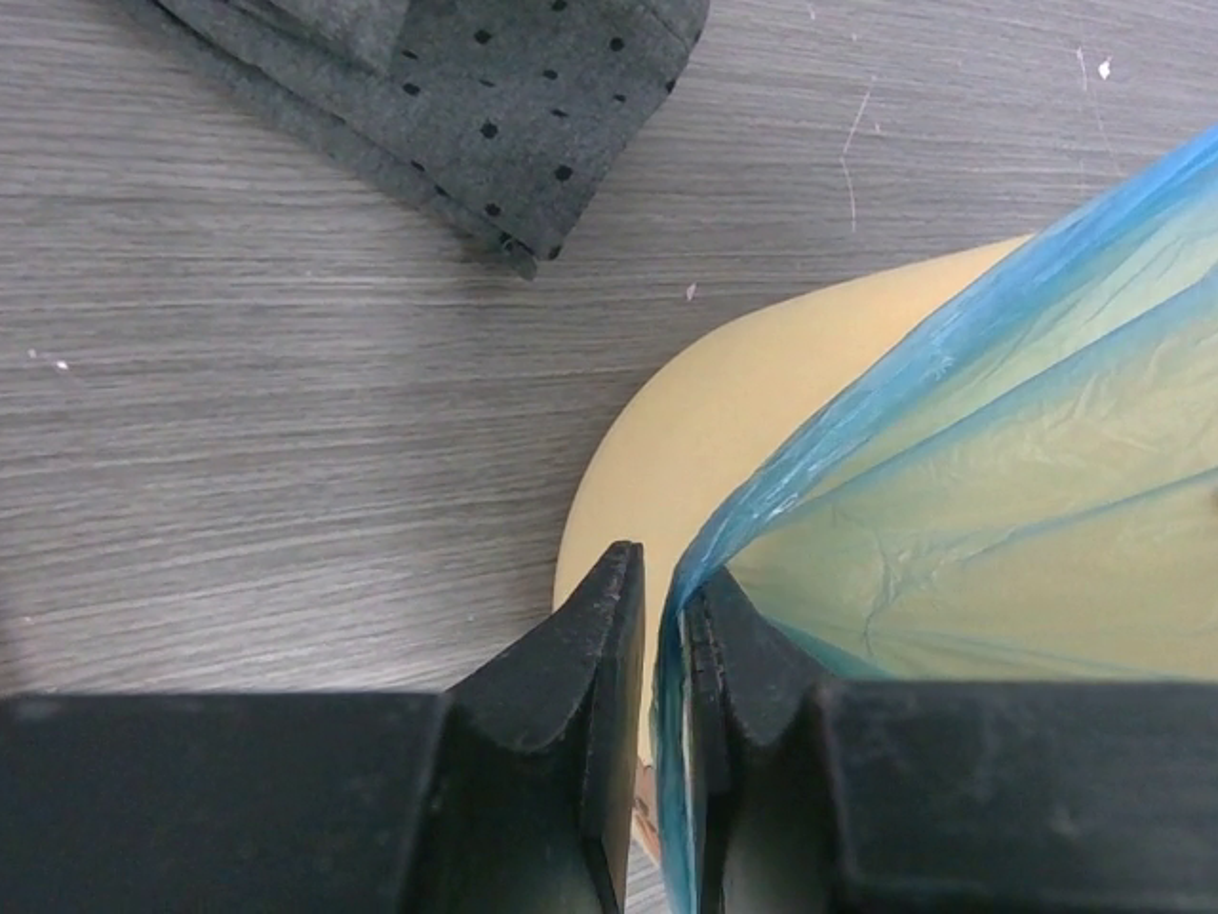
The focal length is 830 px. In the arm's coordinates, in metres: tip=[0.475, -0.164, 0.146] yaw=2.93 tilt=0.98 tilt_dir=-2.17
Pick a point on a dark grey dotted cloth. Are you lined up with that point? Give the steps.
Dark grey dotted cloth: pixel (474, 99)
Going straight down, the gripper lands at: (469, 521)
Error right in the image ~ -0.013 m
Error up in the image ~ 0.111 m
Image right, in the arm's axes = (cos(yaw), sin(yaw)) = (cos(2.93), sin(2.93)) = (-0.978, 0.210)
Image up, in the arm's axes = (-sin(yaw), cos(yaw)) = (-0.210, -0.978)
Move = error right * image right + error up * image up = -0.013 * (-0.978, 0.210) + 0.111 * (-0.210, -0.978) = (-0.011, -0.111) m
New position = tip + move = (0.475, -0.164) + (-0.011, -0.111) = (0.464, -0.275) m
Length of the move = sqrt((-0.011)**2 + (-0.111)**2) = 0.112 m
Lined up (within 0.02 m)? 0.112 >= 0.02, so no
